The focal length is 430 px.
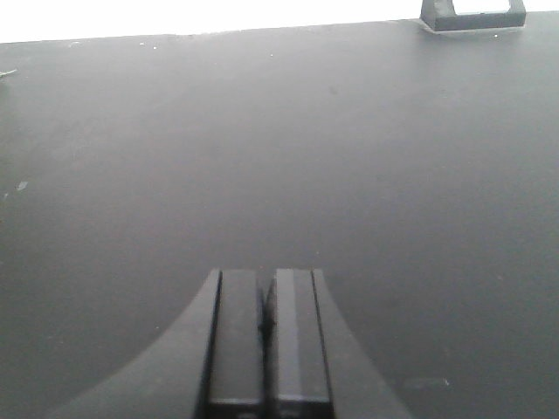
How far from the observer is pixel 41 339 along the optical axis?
0.275 m

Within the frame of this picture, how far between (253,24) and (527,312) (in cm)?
74.5

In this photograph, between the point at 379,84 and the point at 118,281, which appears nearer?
the point at 118,281

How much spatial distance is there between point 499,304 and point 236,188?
21.9 centimetres

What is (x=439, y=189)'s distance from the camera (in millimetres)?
363

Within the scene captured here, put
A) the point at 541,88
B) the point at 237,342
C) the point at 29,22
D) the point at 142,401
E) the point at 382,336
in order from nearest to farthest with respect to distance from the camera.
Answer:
the point at 142,401 < the point at 237,342 < the point at 382,336 < the point at 541,88 < the point at 29,22

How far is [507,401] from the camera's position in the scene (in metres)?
0.221

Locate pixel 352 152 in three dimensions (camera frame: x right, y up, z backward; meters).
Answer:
(0.081, 0.037, -0.423)

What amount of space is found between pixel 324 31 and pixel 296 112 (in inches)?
14.62

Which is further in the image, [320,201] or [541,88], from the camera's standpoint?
[541,88]

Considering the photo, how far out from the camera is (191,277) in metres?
0.315

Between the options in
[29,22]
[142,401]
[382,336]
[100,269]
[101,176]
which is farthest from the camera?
[29,22]

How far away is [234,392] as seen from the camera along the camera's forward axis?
77mm

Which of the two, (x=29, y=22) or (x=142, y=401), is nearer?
(x=142, y=401)

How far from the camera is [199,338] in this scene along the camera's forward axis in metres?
0.085

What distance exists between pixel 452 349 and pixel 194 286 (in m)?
0.172

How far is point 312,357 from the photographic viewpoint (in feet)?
0.270

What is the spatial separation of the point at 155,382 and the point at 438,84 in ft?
1.833

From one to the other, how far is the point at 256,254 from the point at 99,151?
0.777ft

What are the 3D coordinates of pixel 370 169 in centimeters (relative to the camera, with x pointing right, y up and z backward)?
(9.2, 1.9, -39.4)

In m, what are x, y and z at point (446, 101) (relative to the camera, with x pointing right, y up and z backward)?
(0.206, 0.103, -0.505)

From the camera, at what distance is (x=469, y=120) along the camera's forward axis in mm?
467

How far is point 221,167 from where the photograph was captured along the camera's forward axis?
16.40 inches
